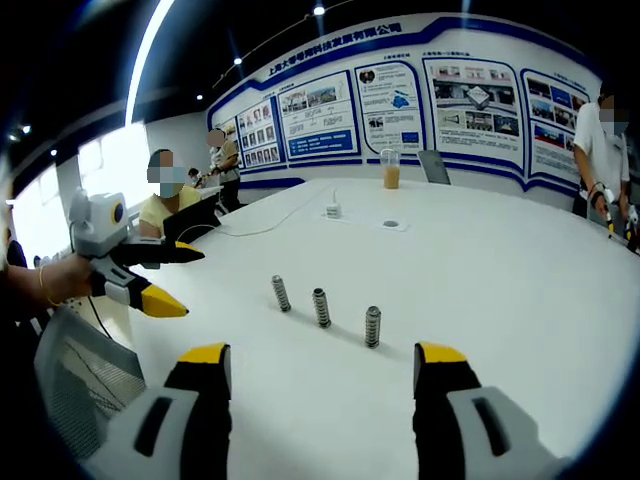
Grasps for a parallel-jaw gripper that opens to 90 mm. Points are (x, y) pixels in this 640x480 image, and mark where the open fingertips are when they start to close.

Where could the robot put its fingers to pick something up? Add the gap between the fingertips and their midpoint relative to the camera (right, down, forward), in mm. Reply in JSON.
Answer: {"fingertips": [[307, 313], [336, 307]], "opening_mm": 37, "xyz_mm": [-2, 78, 251]}

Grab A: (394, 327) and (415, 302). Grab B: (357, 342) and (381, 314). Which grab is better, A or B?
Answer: B

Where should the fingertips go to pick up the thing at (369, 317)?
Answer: [[356, 329], [390, 329]]

